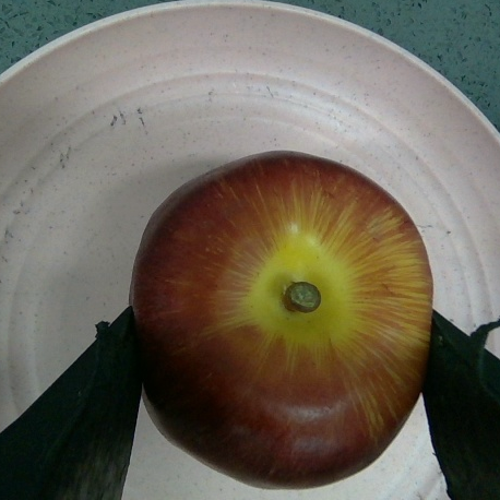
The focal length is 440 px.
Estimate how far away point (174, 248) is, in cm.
8.9
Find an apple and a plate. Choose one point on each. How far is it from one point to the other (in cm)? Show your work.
Apple: at (282, 286), depth ≈ 8.7 cm
Plate: at (18, 218), depth ≈ 14.3 cm
Difference across the image ≈ 8.3 cm
Depth difference = 14.3 - 8.7 = 5.6 cm
Straight-line distance = √(difference across the image² + depth difference²) = √(8.3² + 5.6²) = 10.0 cm
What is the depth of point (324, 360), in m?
0.084
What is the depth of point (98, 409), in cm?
7.0
